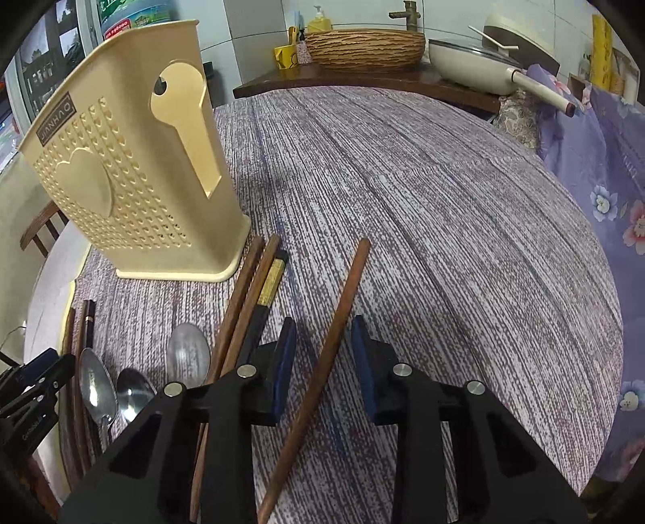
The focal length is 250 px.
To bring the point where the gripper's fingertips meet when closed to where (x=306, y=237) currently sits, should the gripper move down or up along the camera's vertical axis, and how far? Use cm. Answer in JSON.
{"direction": "up", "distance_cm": 5.3}

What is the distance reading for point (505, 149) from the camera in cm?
24.3

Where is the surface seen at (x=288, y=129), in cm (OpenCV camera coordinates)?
(-4.6, -17.6, 29.7)

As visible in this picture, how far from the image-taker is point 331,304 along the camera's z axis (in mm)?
140

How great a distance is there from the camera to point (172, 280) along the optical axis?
0.162m

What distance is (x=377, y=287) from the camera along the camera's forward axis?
14.2 centimetres

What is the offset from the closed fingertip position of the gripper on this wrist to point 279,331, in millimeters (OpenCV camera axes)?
(-25, 3, 3)

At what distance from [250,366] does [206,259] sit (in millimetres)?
89

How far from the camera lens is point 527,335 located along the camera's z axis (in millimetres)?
109

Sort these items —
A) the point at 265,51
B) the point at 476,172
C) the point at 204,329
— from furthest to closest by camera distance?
the point at 265,51, the point at 476,172, the point at 204,329

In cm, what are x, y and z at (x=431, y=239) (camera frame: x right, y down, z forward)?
(7.6, -1.5, 16.1)

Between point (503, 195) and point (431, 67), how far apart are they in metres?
0.814

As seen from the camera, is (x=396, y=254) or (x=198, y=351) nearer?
(x=198, y=351)

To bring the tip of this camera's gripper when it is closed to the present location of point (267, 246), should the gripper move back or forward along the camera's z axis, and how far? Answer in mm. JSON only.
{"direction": "forward", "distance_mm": 34}

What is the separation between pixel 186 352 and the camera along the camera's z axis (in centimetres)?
11.2

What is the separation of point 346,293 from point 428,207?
0.331 ft

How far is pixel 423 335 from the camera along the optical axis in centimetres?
12.1

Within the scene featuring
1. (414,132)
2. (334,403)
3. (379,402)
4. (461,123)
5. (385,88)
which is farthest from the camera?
(385,88)

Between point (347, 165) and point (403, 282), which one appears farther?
point (347, 165)

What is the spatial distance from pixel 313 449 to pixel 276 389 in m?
0.054

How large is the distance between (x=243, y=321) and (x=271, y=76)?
84.5cm

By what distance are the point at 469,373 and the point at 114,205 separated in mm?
216

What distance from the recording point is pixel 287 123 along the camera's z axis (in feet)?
1.022

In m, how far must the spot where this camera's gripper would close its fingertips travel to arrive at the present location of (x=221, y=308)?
0.067

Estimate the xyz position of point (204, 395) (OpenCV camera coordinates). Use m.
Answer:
(-0.037, 0.043, 0.064)

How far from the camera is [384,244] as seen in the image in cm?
16.1

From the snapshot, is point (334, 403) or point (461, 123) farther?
point (461, 123)
